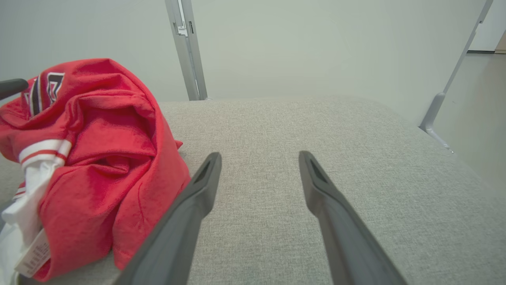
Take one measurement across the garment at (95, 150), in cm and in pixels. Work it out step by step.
Real size ≈ 17.4 cm
Endpoints: (95, 59), (95, 260)
Size in the image = 260 − 59 = 201 px
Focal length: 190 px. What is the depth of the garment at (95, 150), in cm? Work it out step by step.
Distance = focal length × real size ÷ size in the image = 190 × 17.4 ÷ 201 = 16.4 cm
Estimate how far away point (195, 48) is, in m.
0.662
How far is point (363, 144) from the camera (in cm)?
28.8
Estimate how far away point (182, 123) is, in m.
0.338
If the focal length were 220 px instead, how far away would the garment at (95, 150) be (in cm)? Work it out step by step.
Distance = focal length × real size ÷ size in the image = 220 × 17.4 ÷ 201 = 19.0 cm
